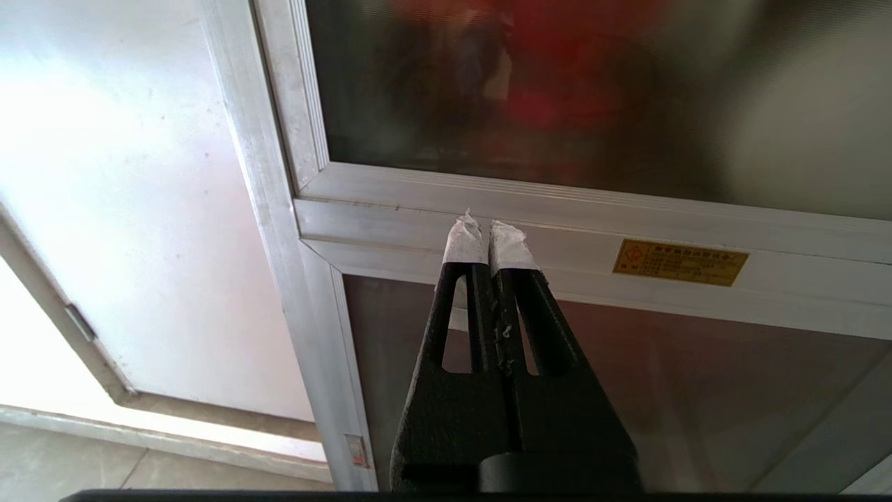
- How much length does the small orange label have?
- 9 cm.
